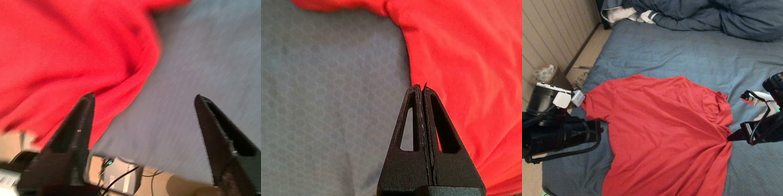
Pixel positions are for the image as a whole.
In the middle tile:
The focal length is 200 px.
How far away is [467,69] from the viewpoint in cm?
18.8

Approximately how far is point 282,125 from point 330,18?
93 mm

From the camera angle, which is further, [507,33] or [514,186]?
[514,186]

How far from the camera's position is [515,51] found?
0.648 feet

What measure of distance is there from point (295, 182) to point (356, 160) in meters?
0.059

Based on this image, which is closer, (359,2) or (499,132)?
(359,2)

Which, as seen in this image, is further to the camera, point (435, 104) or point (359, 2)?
point (359, 2)

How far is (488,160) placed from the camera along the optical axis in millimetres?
224

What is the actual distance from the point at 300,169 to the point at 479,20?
0.691 feet

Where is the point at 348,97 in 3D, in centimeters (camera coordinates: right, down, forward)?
(-3.6, -0.1, 16.8)

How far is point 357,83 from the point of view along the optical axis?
167 mm

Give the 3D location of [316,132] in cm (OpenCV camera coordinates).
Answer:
(-6.3, 2.9, 17.0)

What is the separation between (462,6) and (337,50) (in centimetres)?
11.3

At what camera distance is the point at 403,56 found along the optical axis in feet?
0.561

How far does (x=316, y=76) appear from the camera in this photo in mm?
158

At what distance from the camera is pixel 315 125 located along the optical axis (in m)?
0.169

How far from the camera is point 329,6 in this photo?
0.143m
